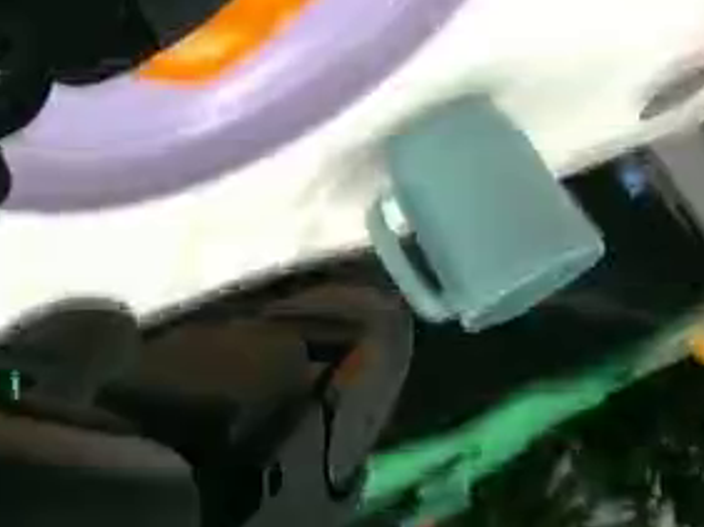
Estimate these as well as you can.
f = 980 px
The range from the camera to the spot at [572, 101] is 592 mm.
The range from the camera to the spot at [670, 275] is 1092 mm.
The range from the camera to the spot at [515, 41] is 467 mm.
The range from the camera to the spot at [345, 243] is 603 mm.
